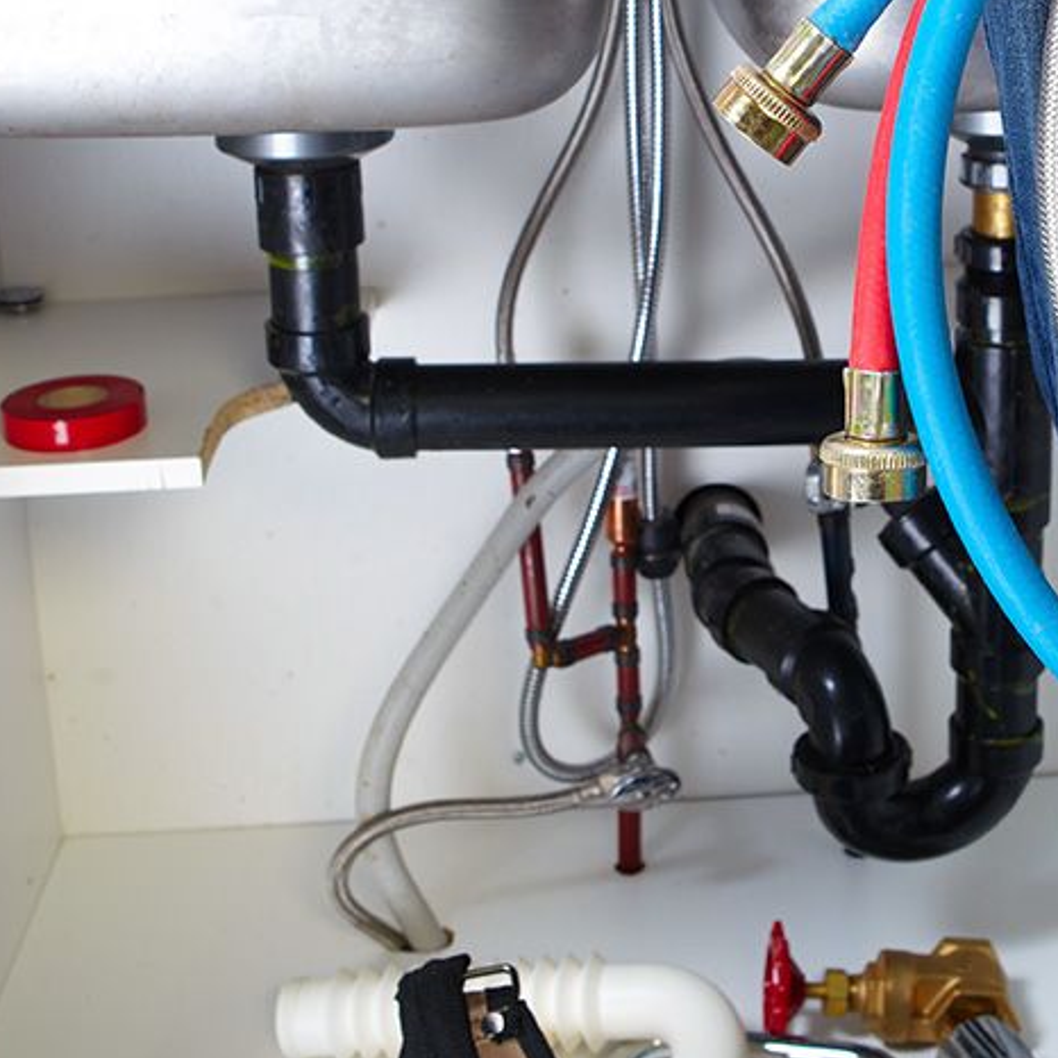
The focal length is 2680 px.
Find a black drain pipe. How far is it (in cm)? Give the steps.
Pixel: (943, 571)
Opposite edges: (850, 847), (997, 146)
Size in the image = sqrt((997 - 850)^2 + (847 - 146)^2) = 716 px
Real size ≈ 36.8 cm
Depth = focal length * real size / size in the image = 2680 * 36.8 / 716 = 137.7 cm
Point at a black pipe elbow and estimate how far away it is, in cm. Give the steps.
Pixel: (788, 643)
Opposite edges: (686, 496), (888, 788)
Size in the image = sqrt((888 - 686)^2 + (788 - 496)^2) = 355 px
Real size ≈ 18.2 cm
Depth = focal length * real size / size in the image = 2680 * 18.2 / 355 = 137.4 cm
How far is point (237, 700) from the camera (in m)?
1.569
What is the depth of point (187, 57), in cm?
113.0
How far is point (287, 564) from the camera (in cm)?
155.3
